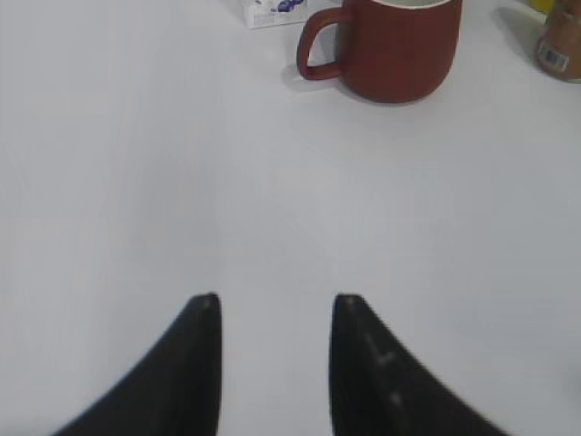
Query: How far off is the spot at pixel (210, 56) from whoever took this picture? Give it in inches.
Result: ~18.9 inches.
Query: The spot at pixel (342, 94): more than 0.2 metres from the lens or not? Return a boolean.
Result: True
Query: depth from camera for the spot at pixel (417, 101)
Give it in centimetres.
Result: ~44.7 centimetres.
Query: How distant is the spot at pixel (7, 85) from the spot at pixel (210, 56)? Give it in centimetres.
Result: ~16.1 centimetres.
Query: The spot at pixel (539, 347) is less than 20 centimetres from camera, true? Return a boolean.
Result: False
